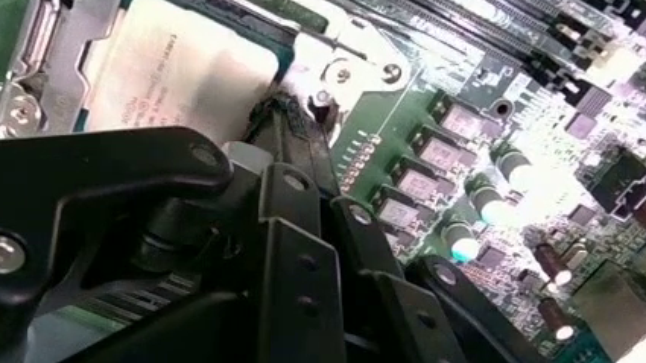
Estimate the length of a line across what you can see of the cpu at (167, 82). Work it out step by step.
Real size ≈ 4.2 cm
Edges: (93, 51), (247, 115)
Size in pixels = √((247 − 93)² + (115 − 51)²) = 167 px
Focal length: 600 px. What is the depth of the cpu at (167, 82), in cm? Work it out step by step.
Distance = focal length × real size / size in pixels = 600 × 4.2 / 167 = 15.1 cm
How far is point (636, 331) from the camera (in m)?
0.163
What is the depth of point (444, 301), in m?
0.115
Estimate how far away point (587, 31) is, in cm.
14.0
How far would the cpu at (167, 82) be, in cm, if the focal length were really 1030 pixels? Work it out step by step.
Distance = focal length × real size / size in pixels = 1030 × 4.2 / 167 = 25.9 cm
